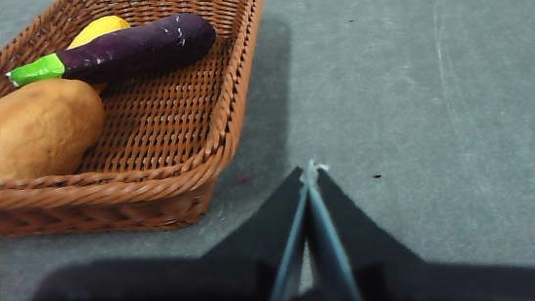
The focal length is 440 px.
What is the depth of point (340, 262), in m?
0.080
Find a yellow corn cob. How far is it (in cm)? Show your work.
Position in the image: (98, 27)
Edge pixels: (74, 38), (123, 19)
Size in the image = sqrt((123 - 74)**2 + (38 - 19)**2) = 53 px
True size ~ 4.3 cm
Distance = focal length * true size / size in the image = 440 * 4.3 / 53 = 35.7 cm
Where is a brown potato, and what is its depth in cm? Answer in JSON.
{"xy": [44, 128], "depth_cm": 25.8}
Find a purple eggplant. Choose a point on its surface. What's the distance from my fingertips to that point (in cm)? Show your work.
Where the fingertips would meet: pixel (312, 175), depth ~ 13.4 cm
Purple eggplant: pixel (129, 49), depth ~ 33.7 cm
Forward = object depth - fingertip depth = 33.7 - 13.4 = 20.3 cm
Right of the fingertips ~ -14.0 cm
Down from the fingertips ~ -5.8 cm
Straight-line distance = sqrt(forward**2 + right**2 + down**2) = sqrt(20.3**2 + (-14.0)**2 + (-5.8)**2) = 25.3 cm
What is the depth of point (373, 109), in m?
0.357
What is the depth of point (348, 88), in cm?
38.5
